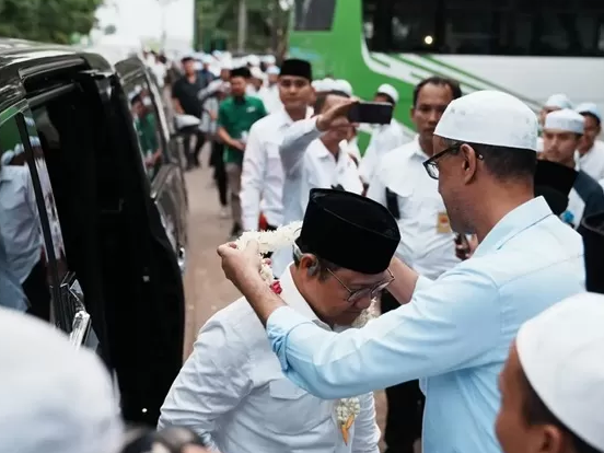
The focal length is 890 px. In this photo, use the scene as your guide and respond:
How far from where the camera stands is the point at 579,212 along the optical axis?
4.99 m

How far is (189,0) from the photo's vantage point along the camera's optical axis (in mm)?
50680

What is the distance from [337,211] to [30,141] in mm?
887

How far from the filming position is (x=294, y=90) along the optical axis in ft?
20.2

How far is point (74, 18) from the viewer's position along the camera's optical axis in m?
30.9

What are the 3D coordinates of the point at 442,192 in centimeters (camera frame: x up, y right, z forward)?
(9, 38, 240)

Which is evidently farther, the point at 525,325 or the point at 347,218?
the point at 347,218

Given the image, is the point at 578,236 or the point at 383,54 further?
the point at 383,54

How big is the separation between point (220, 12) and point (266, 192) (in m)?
28.1

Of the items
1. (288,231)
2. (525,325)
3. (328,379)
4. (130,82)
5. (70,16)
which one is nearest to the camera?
(525,325)

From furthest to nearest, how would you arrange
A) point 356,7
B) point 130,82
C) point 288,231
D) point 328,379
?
point 356,7, point 130,82, point 288,231, point 328,379

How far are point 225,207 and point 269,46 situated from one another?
24763mm

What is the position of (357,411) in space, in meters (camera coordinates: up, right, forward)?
(-0.51, 0.15, 2.45)

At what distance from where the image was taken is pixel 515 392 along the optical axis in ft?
4.34

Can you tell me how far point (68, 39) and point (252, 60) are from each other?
57.5ft

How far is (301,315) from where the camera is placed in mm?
2133

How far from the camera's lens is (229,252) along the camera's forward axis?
2235 millimetres

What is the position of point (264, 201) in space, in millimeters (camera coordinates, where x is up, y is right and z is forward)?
(168, -257, 6071)

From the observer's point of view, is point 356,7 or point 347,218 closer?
point 347,218

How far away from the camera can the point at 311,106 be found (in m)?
6.95

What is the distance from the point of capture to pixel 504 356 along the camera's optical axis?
2009 millimetres

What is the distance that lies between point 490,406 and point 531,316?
230 millimetres

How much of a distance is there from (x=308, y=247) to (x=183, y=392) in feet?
1.61
